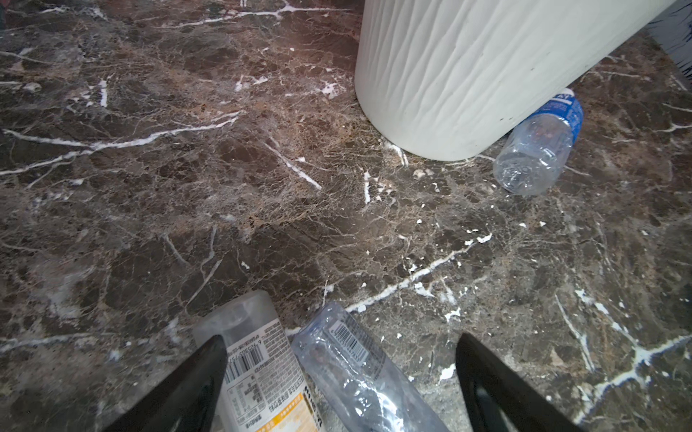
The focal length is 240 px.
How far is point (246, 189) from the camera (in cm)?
26.3
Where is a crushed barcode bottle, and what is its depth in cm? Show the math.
Location: (376, 401)
Endpoints: (336, 412), (392, 363)
Apparent size = sqrt((392 - 336)**2 + (412 - 363)**2) = 74 px
True size ~ 5.0 cm
Depth = focal length * true size / apparent size = 240 * 5.0 / 74 = 16.2 cm
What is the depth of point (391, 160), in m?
0.303
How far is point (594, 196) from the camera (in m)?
0.328
